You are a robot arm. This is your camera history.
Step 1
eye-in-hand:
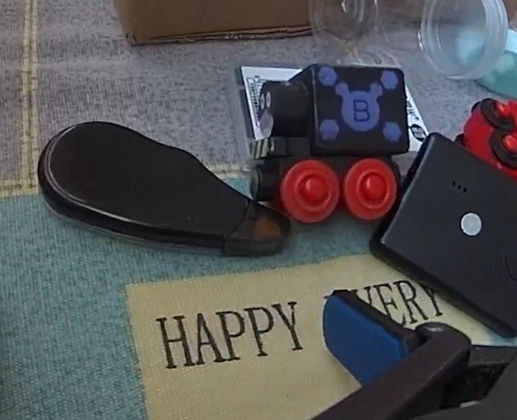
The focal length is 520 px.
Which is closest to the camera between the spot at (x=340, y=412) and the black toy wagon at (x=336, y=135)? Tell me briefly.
The closer one is the spot at (x=340, y=412).

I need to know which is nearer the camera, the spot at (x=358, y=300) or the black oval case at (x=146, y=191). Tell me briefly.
The spot at (x=358, y=300) sits closer.

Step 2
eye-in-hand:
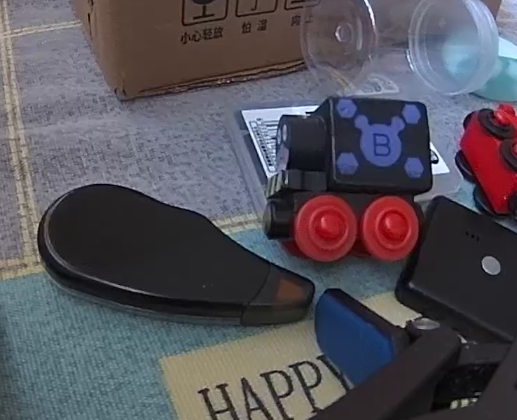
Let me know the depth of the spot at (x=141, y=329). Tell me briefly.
Estimated at 14.9 cm.

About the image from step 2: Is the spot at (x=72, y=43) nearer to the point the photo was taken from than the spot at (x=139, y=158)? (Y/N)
N

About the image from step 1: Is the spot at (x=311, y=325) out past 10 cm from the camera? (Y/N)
Y

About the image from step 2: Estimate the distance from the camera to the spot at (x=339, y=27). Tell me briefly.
20.3 cm from the camera.

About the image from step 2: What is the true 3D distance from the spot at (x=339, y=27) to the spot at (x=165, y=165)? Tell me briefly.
They're about 9.0 cm apart.

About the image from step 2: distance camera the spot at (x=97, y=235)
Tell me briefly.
15.2 cm, roughly.

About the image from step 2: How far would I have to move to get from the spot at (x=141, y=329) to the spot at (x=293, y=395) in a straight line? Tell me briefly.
Just about 4.9 cm.

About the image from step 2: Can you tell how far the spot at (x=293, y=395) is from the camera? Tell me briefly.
Somewhere near 14.3 cm.

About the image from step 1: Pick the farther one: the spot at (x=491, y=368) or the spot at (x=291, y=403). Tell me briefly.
The farther one is the spot at (x=291, y=403).

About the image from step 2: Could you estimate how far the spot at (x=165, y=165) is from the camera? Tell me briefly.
Looks like 19.4 cm.

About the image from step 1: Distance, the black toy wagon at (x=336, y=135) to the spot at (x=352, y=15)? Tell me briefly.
Looks like 7.0 cm.

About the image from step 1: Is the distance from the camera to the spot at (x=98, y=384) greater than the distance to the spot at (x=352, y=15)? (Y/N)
N

